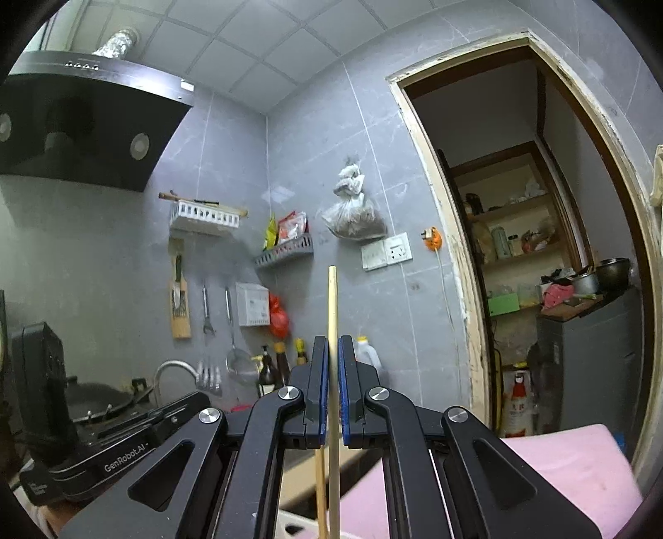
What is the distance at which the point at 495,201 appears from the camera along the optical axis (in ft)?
5.50

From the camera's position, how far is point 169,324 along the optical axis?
28.34 inches

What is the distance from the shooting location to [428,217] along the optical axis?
73.5cm

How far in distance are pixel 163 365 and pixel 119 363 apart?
215mm

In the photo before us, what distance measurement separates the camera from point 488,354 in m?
0.68

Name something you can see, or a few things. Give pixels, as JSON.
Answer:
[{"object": "chopstick", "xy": [332, 315]}]

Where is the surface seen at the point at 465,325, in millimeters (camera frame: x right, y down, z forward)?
(391, 139, 651)

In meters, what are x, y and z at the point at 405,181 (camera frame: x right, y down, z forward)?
(0.256, -0.319, 0.784)

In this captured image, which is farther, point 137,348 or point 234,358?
point 234,358

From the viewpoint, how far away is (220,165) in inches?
40.19

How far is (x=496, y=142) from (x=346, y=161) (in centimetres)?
154.6

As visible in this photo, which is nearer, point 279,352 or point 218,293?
point 279,352

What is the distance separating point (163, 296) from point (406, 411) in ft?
2.86

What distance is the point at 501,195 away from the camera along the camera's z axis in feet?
5.40

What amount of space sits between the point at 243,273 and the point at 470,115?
6.418 ft

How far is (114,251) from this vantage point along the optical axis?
23.98 inches

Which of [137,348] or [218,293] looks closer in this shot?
[137,348]

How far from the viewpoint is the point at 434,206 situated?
0.72 meters
